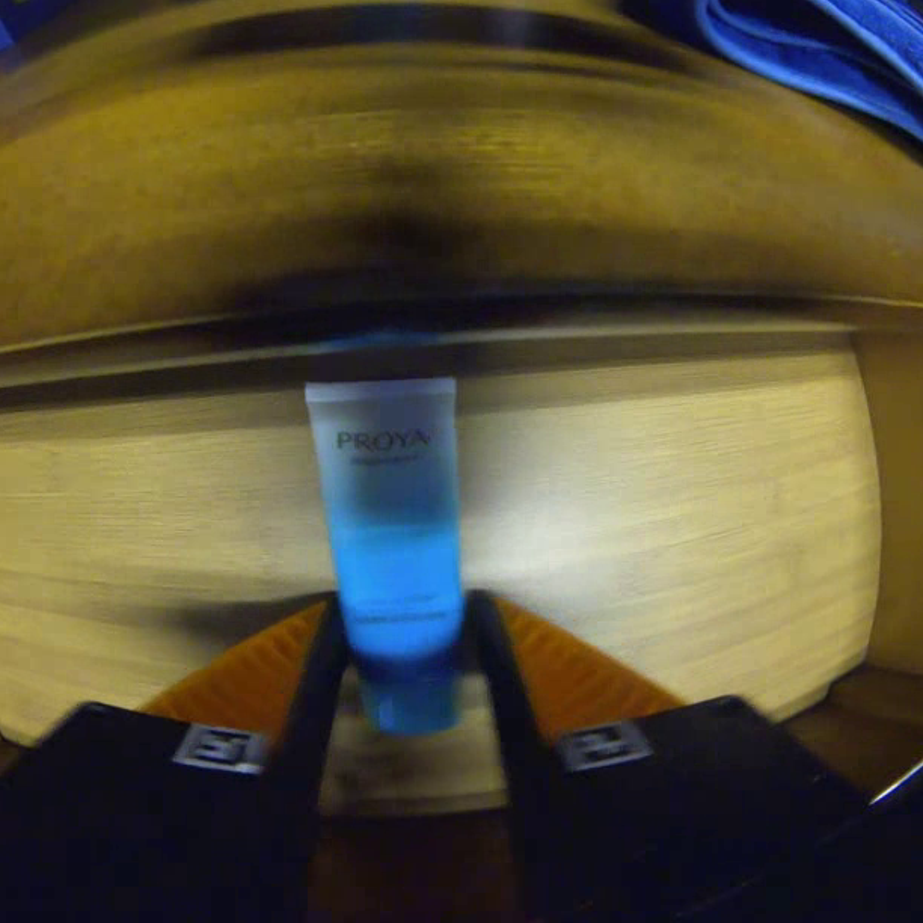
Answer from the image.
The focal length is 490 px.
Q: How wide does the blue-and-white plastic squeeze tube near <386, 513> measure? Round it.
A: Looks like 3 cm.
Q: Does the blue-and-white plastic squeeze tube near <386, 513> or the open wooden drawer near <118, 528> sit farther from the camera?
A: The open wooden drawer is further.
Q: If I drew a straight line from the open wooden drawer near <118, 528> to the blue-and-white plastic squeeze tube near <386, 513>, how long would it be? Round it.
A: approx 11 cm
